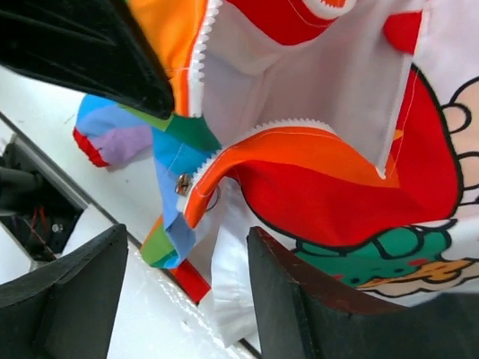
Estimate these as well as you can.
Robot, how far are your fingertips from the white zipper teeth at (195, 91)?
[1] 5.8 centimeters [2] 12.6 centimeters
[1]
